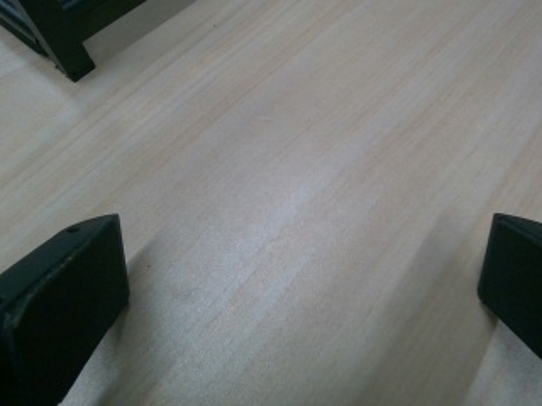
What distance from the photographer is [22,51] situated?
17.9cm

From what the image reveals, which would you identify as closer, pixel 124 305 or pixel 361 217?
pixel 124 305

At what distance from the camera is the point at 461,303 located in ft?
0.40

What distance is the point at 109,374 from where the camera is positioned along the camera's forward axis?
0.09 metres

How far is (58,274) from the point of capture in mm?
67

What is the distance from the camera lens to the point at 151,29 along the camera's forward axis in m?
0.18

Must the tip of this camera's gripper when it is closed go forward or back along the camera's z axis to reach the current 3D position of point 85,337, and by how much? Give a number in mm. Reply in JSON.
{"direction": "back", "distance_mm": 37}

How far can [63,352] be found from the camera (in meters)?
0.07

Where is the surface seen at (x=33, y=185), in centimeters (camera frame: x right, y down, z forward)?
(-9.3, -0.7, 14.1)

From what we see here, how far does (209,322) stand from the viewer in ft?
0.39

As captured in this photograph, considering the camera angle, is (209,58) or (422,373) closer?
(422,373)

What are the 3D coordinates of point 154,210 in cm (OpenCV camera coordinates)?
(-4.3, 0.3, 13.7)

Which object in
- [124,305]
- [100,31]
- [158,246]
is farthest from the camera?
[100,31]

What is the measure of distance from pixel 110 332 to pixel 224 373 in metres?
0.04

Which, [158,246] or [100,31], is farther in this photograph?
[100,31]

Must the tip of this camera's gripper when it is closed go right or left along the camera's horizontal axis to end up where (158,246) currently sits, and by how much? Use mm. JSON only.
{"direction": "left", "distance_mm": 48}

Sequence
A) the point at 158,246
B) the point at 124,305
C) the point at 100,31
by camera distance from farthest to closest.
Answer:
the point at 100,31 > the point at 158,246 > the point at 124,305

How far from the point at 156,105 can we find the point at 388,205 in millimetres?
107

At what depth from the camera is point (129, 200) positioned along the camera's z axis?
0.14 metres

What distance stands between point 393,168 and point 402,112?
30 millimetres

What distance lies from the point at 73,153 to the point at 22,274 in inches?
3.82

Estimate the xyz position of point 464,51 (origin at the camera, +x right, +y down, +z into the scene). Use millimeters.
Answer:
(94, -74, 179)

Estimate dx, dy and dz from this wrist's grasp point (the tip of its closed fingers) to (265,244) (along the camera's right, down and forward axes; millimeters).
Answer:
(-10, 7, 18)

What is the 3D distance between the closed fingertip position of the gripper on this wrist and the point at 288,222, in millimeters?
22

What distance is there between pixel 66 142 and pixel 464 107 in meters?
0.17

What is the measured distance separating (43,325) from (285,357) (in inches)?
2.88

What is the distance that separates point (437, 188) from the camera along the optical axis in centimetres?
14.3
